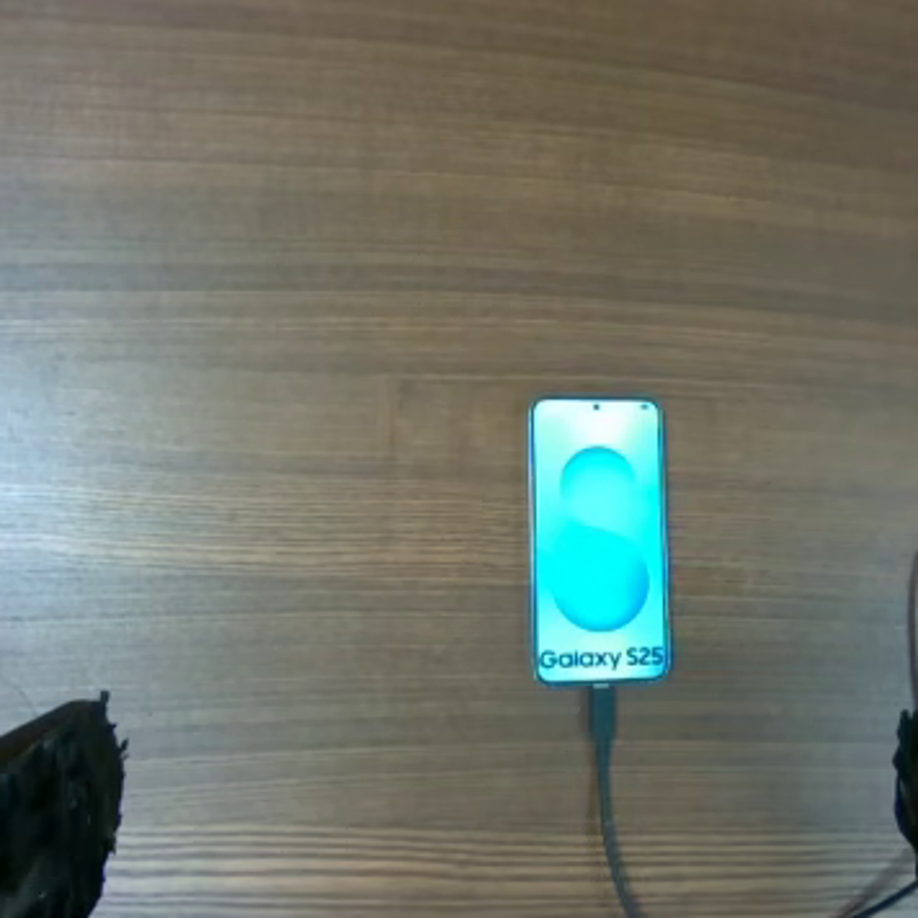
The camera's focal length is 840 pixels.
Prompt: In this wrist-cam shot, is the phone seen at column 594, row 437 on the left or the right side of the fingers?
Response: Right.

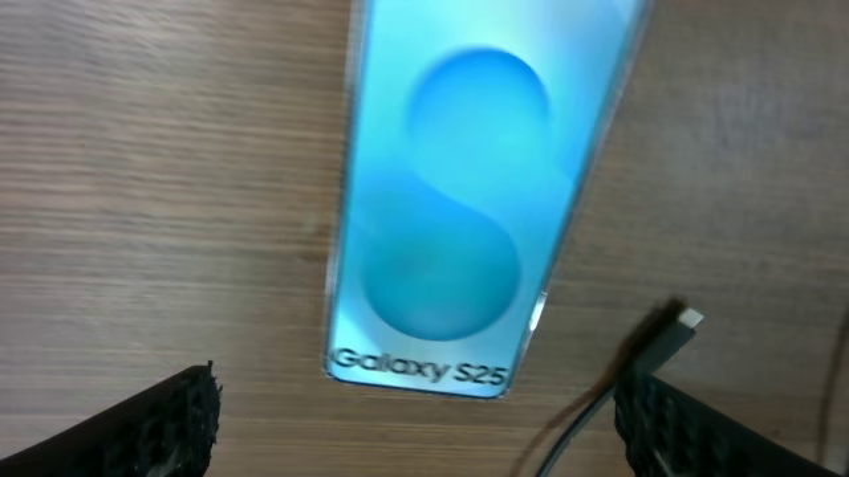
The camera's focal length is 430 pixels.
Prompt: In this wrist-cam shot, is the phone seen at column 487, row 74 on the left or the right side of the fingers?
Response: Right.

